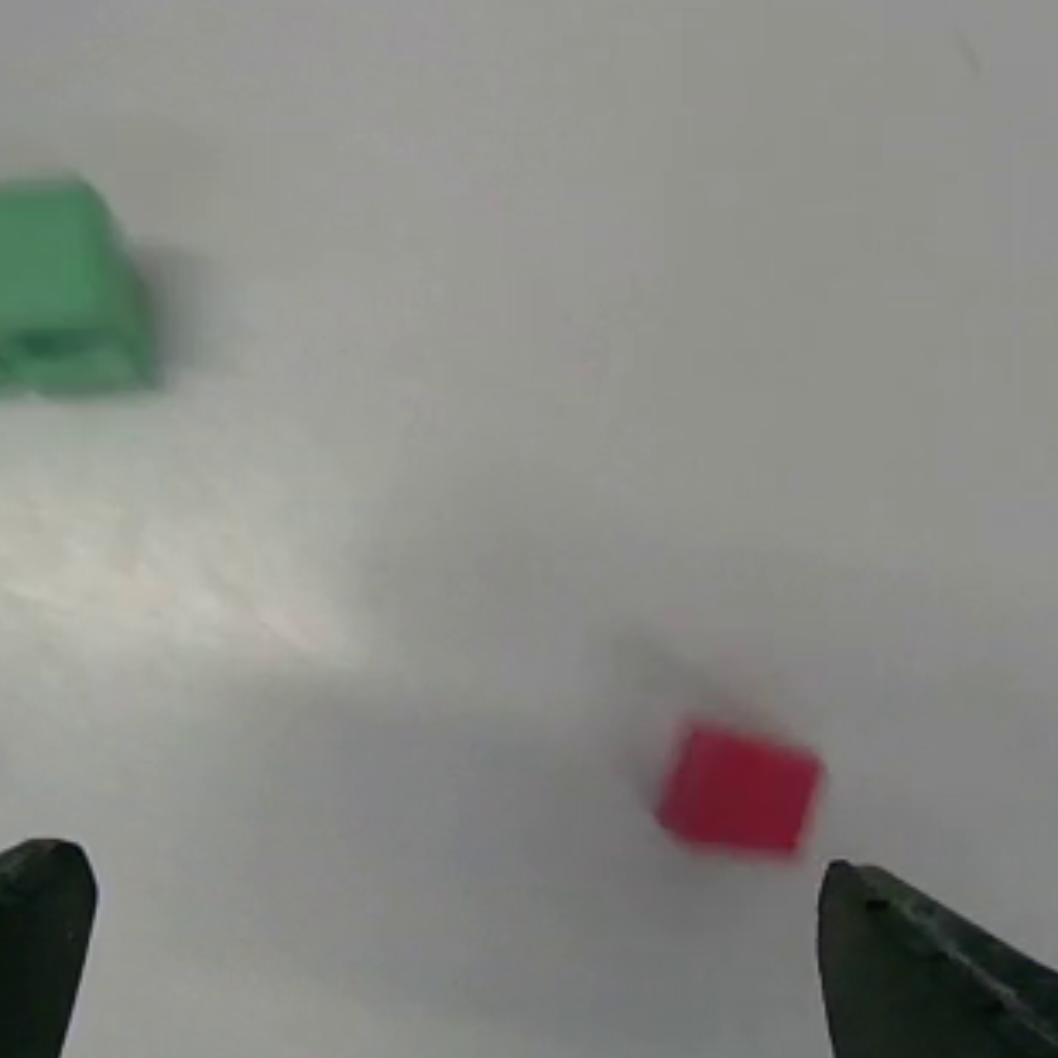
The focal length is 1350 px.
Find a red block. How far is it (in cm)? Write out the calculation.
Position in the image: (741, 789)
Opposite edges: (670, 774), (809, 814)
Span in the image = sqrt((809 - 670)^2 + (814 - 774)^2) = 145 px
Physical span: about 3.8 cm
Distance from the camera = focal length * physical span / span in the image = 1350 * 3.8 / 145 = 35.4 cm
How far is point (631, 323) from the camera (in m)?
0.354
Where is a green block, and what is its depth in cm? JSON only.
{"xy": [1, 289], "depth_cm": 28.1}
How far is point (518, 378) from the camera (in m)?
0.353
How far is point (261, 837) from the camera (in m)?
0.357
